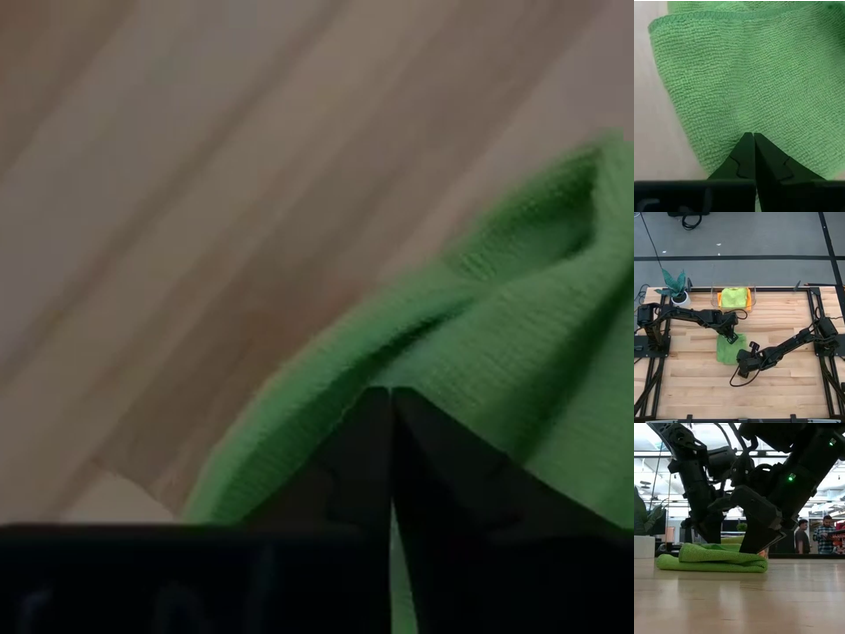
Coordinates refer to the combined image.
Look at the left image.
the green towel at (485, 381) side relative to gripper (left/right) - right
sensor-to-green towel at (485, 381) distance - 0.12 meters
